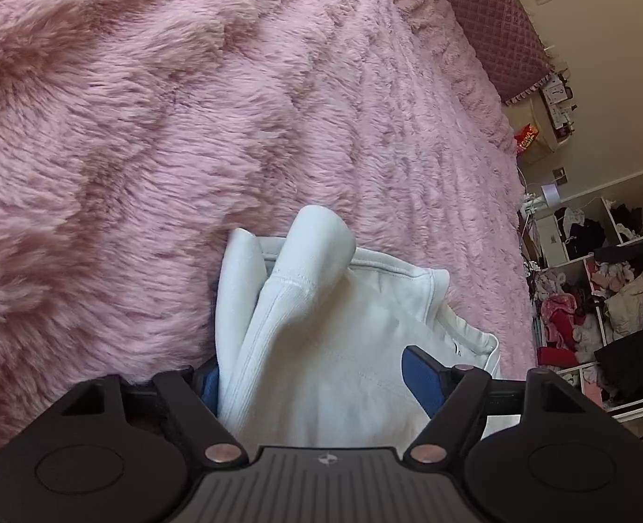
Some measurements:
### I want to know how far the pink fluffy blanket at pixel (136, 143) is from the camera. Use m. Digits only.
0.12

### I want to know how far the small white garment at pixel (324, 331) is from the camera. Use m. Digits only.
0.18

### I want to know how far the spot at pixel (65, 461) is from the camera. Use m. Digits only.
0.05

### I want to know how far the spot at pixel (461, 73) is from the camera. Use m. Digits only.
1.10

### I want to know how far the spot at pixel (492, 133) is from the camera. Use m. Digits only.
1.20

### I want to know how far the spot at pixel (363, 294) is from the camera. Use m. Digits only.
0.22

